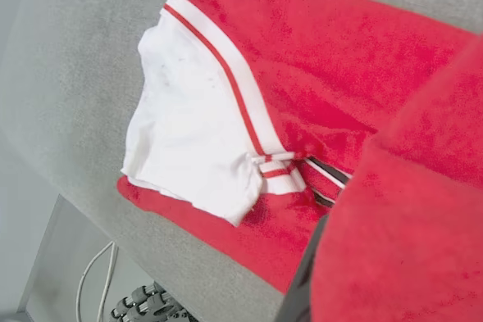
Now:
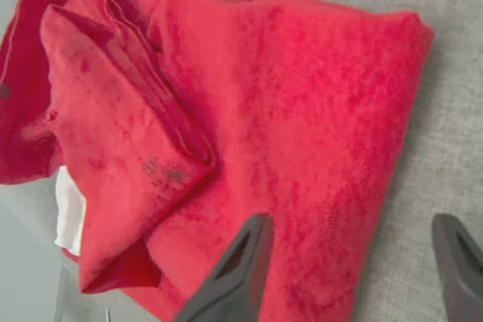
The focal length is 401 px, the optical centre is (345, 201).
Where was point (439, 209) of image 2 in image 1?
hidden
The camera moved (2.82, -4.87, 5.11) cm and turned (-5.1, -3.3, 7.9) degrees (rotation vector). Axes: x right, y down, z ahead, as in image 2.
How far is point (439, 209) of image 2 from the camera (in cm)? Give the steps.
In image 1: hidden, so can't triangulate
Depth by eye ≈ 11.9 cm
